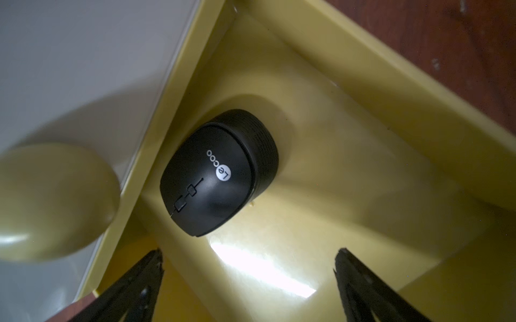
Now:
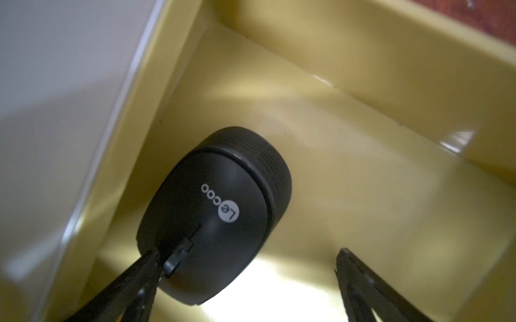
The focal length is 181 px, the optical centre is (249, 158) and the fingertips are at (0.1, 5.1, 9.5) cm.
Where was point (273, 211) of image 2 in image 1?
[256, 178]
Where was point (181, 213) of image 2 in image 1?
[191, 168]
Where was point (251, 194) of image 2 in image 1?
[241, 163]
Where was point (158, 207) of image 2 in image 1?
[176, 162]
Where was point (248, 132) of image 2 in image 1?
[250, 116]
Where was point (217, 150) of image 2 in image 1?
[221, 127]
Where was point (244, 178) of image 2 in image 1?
[238, 150]
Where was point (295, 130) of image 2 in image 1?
[295, 118]
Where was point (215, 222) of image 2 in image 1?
[213, 178]
